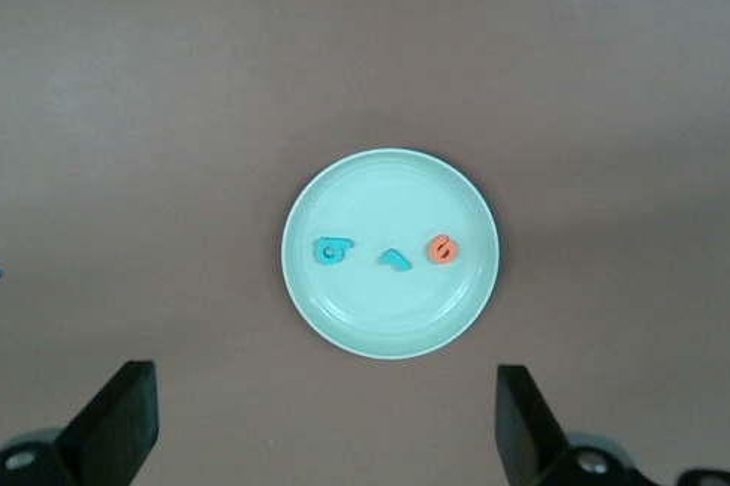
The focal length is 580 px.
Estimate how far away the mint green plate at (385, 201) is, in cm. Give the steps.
Real size ≈ 20.0 cm
Edges: (281, 254), (498, 254)
Apparent size = 498 − 281 = 217 px
Distance from the camera = focal length × real size ÷ apparent size = 580 × 20.0 ÷ 217 = 53.5 cm
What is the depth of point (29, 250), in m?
0.564
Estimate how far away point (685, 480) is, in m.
0.099
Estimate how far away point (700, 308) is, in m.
0.557
